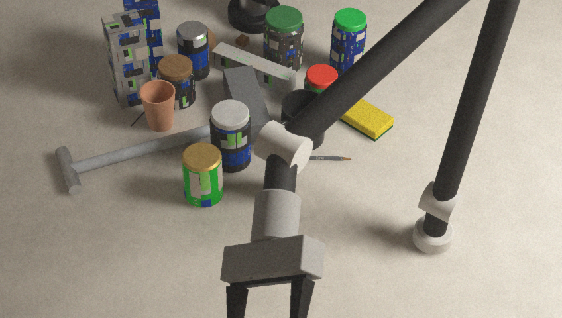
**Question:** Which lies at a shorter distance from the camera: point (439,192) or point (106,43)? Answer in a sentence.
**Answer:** Point (439,192) is nearer the lens.

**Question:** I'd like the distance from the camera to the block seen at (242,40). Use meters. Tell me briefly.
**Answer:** Looks like 1.96 meters.

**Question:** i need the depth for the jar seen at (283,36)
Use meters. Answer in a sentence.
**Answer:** It's roughly 1.82 meters from the lens.

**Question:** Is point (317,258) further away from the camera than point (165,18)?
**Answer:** no

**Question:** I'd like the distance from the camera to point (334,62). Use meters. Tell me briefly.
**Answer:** Approximately 1.87 meters.

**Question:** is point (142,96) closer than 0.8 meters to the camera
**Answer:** no

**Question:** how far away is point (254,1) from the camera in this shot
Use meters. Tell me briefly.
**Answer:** Estimated at 1.96 meters.

